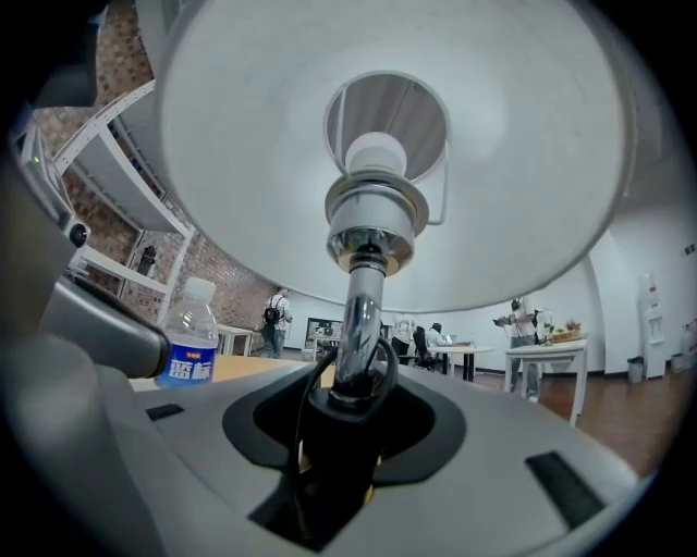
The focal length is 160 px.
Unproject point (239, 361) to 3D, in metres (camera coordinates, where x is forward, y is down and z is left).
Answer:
(0.597, 0.369, 0.474)

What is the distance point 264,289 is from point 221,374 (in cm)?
415.5

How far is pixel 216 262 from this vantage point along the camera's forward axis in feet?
6.689

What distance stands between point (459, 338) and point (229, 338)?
4818mm

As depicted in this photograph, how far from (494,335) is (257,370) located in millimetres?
4202

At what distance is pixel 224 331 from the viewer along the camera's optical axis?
167.5 centimetres

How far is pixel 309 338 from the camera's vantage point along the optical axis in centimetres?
520.2

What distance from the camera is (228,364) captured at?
1.718 feet

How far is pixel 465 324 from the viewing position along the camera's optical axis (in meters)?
3.499

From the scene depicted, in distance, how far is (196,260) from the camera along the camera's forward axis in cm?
161.6

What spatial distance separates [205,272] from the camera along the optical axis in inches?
71.57

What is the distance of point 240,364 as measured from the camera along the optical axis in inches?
22.15

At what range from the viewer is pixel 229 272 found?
2425 millimetres

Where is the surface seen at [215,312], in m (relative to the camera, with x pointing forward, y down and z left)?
(2.098, 0.537, 2.033)

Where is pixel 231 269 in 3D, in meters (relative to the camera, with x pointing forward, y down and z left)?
(2.491, -0.152, 2.000)

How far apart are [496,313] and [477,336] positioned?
0.701 metres
